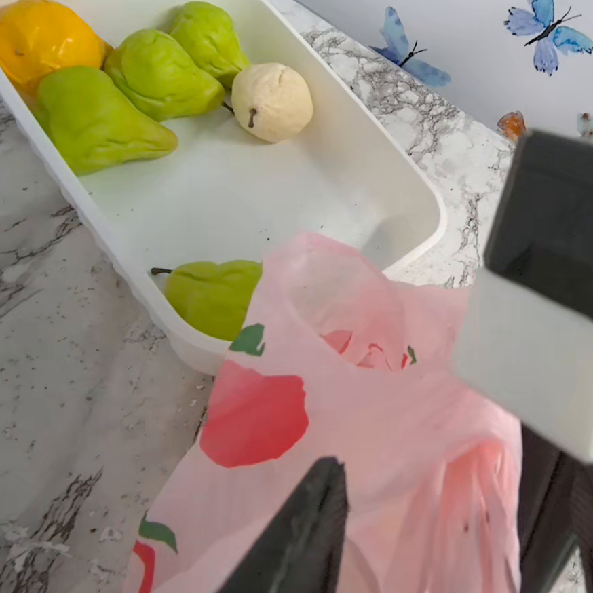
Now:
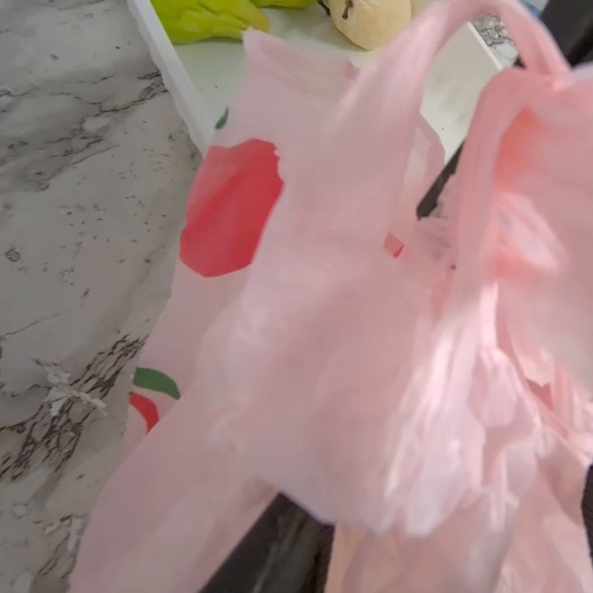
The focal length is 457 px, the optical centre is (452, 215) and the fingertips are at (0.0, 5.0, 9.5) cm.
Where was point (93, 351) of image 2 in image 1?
[48, 500]
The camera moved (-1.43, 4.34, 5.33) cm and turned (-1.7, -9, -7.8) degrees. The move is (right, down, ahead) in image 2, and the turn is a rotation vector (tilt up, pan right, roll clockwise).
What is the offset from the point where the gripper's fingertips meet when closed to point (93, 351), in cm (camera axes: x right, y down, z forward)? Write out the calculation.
Same point in image 1: (48, 500)
Lens distortion: small, but non-square pixels can throw off triangulation
Depth ≈ 22.6 cm
Right of the camera ≈ -17.8 cm
Down from the camera ≈ 6.3 cm
Offset = (right, down, depth) − fingertips = (-17.8, 6.3, 22.6) − (0.0, 5.0, 9.5) = (-17.8, 1.3, 13.1) cm
Would the fingertips close on that exact spot? no
